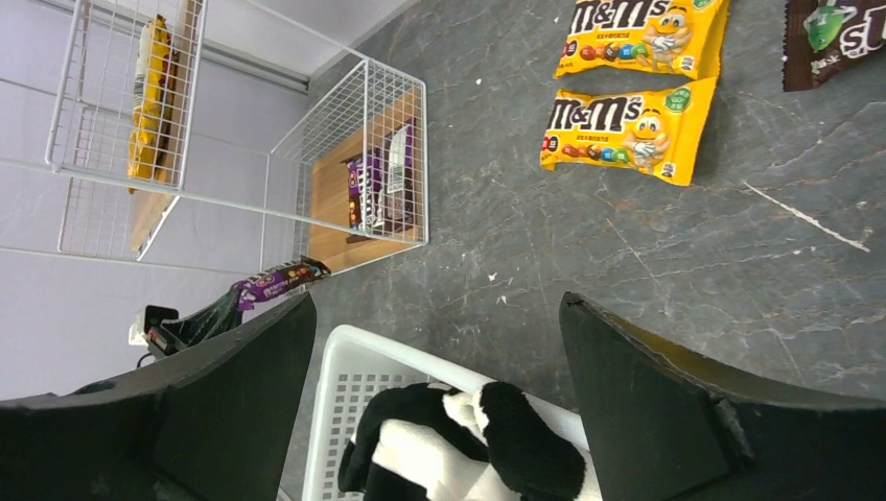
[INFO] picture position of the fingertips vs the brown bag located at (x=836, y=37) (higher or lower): lower
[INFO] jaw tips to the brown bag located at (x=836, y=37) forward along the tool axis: 139 mm
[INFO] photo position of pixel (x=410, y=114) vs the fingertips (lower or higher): higher
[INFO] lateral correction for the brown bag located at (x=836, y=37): right
